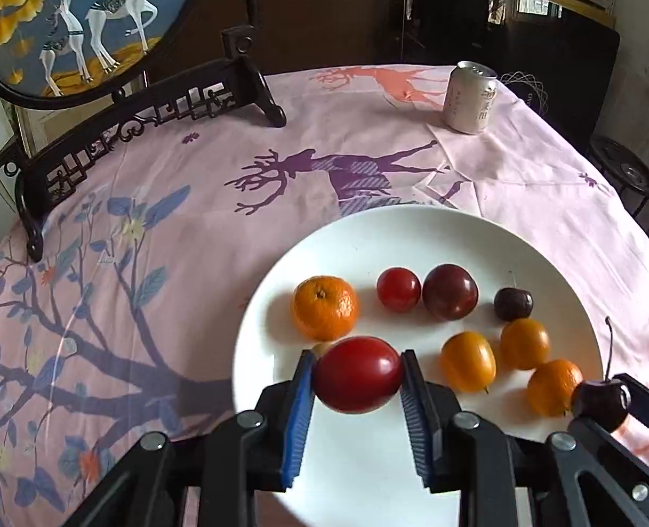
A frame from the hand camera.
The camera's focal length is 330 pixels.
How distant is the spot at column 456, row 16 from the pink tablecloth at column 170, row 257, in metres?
2.721 m
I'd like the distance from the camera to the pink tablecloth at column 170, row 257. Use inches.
10.9 in
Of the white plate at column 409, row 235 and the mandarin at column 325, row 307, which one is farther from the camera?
the white plate
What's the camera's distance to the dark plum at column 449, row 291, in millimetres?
204 mm
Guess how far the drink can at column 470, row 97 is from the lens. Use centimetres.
34.3 cm
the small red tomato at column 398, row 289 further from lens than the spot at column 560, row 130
no
